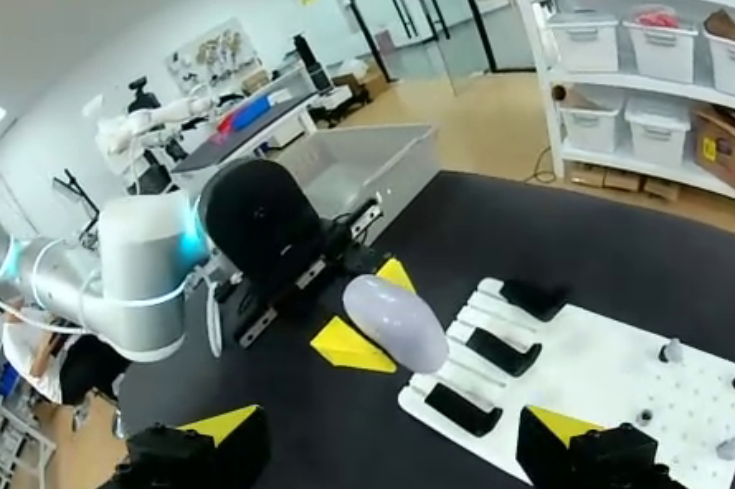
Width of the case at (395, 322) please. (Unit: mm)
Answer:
Something like 27 mm.
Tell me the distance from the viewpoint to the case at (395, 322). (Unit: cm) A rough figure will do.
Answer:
About 15 cm.
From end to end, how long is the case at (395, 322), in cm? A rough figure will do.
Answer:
It's 6 cm long.
